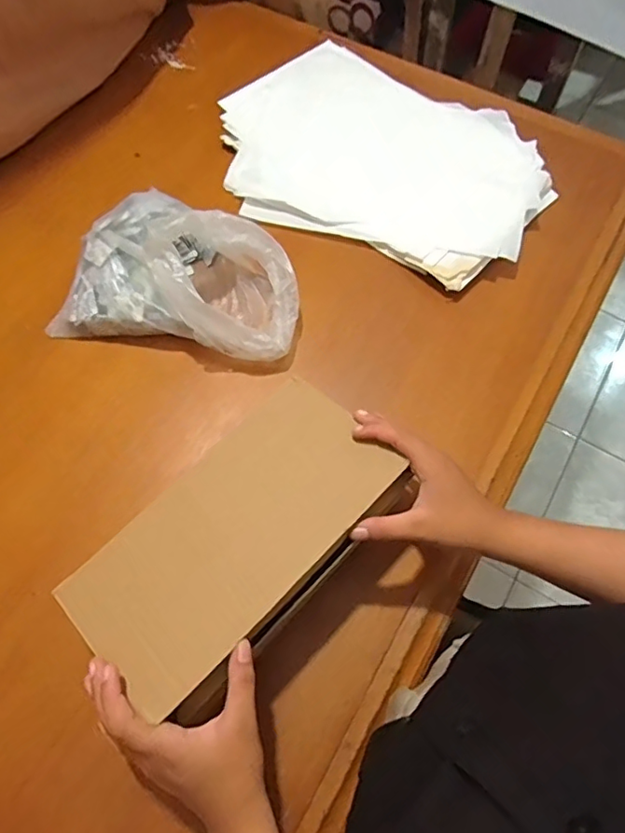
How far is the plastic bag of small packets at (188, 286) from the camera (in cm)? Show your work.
Edges: (76, 269), (299, 296)
True size ≈ 24.8 cm
Size in pixels = √((299 − 76)² + (296 − 269)²) = 225 px
Focal length ≈ 560 px
Distance from the camera = focal length × true size / size in pixels = 560 × 24.8 / 225 = 61.7 cm
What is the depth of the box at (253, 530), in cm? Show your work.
Edges: (350, 414), (116, 667)
True size ≈ 27.3 cm
Size in pixels = √((350 − 116)² + (667 − 414)²) = 345 px
Distance from the camera = focal length × true size / size in pixels = 560 × 27.3 / 345 = 44.3 cm
